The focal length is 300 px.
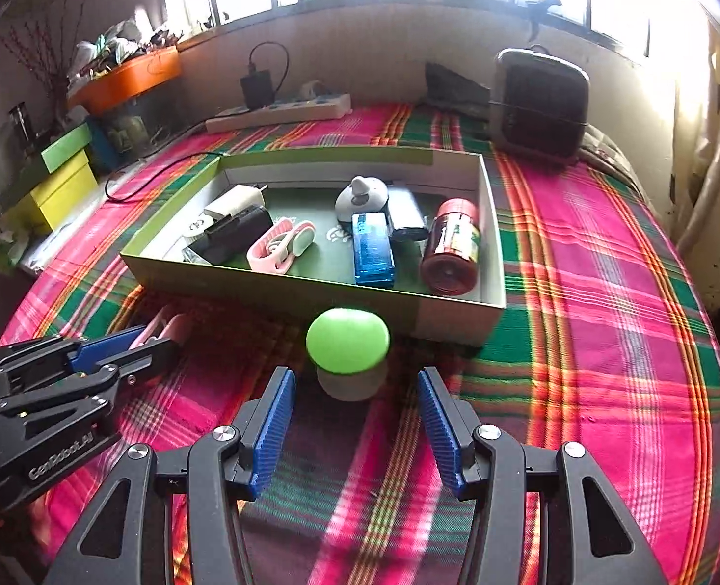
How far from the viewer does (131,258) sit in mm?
162

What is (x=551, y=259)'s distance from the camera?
0.595 ft

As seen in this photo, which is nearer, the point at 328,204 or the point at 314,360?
the point at 314,360

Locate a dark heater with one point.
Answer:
(542,107)

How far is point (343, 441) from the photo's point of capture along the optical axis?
11.9 centimetres

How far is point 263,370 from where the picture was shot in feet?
0.47

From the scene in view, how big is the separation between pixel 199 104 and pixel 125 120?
0.18m

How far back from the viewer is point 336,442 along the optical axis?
119mm

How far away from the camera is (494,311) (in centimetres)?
11.9

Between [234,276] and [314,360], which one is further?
[234,276]

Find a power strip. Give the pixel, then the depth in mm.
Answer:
(281,109), 400 mm

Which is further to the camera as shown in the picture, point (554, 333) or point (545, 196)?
point (545, 196)

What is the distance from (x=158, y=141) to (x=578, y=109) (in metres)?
0.72

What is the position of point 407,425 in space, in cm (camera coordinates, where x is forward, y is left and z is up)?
(12.2, -2.1, -5.8)

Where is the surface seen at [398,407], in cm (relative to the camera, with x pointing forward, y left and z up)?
(12.8, -1.7, -5.1)

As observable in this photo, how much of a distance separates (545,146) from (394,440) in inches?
13.17

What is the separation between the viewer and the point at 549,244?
0.631 feet

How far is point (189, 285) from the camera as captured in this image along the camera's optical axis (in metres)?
0.16

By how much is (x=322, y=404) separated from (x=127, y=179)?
50.9 cm
